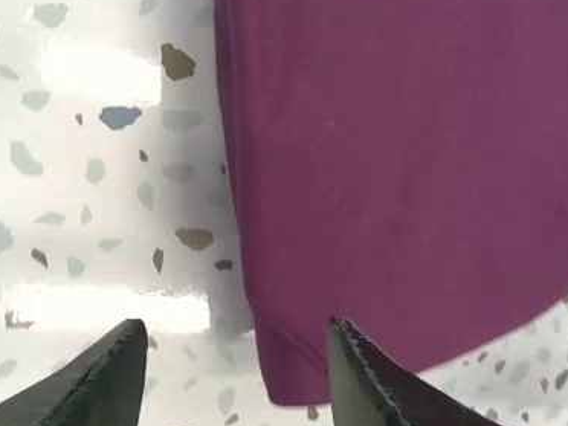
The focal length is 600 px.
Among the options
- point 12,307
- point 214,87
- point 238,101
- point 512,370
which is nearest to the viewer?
point 238,101

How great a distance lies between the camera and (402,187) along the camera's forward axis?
0.29 m

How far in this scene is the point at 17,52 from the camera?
0.26 meters

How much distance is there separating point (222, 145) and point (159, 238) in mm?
57

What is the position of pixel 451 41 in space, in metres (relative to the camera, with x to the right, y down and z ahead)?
(0.078, -0.080, 0.281)

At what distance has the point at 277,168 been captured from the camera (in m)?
0.26

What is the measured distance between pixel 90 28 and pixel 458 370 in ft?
1.03

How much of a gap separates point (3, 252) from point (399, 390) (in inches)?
8.97

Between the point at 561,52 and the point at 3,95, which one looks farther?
the point at 561,52

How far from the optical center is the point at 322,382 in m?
0.28

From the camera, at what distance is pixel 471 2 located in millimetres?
281

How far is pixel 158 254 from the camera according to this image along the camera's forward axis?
11.90 inches

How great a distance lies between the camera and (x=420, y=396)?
94mm

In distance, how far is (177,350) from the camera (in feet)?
1.03

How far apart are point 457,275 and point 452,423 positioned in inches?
9.20

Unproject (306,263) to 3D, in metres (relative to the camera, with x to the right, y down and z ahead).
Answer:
(0.010, 0.023, 0.266)

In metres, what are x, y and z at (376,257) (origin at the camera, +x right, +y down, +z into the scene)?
(0.044, 0.021, 0.284)

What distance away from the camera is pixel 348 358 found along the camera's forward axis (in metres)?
0.12

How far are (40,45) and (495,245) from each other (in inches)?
9.64

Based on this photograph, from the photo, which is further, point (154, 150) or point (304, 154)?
point (154, 150)

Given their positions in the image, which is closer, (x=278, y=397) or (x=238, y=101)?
(x=238, y=101)

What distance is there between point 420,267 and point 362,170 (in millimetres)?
60

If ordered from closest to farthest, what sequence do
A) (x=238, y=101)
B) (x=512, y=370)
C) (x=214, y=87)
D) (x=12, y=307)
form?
(x=238, y=101) → (x=12, y=307) → (x=214, y=87) → (x=512, y=370)
